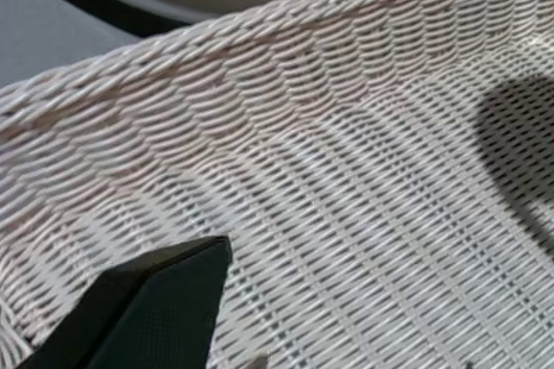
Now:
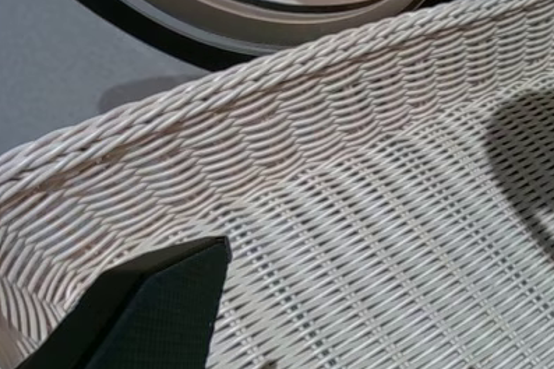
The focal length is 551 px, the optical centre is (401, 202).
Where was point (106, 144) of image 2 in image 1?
[36, 109]
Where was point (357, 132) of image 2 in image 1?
[311, 102]
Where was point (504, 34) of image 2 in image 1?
[463, 4]
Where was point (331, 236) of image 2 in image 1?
[289, 216]
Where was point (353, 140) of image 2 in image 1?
[307, 111]
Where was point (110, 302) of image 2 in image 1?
on the gripper
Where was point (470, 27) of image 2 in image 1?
out of view
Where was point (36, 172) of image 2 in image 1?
out of view
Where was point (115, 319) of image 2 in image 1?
on the gripper
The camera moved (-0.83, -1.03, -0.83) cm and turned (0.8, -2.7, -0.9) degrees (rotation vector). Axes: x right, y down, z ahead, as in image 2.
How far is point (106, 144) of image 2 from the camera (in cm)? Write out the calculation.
In image 1: (36, 109)
Lens distortion: too large to triangulate
Depth ≈ 21.1 cm
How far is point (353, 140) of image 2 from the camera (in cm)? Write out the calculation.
In image 1: (307, 111)
Lens distortion: small
With the camera's turn undone = (307, 111) rotated by (-0.8, 2.7, 0.9) degrees = (335, 118)
Disparity in y = 118 - 140 = -22 px
Pixels from centre = 118 - 202 = -84 px
Depth = (focal length · move down - pixels from centre · move ahead) / disparity = (551 · (-1.03) - (-84) · (-0.83)) / (-22) = (-567.53 - 69.72) / (-22) = -637.25 / (-22) = 29.0 cm
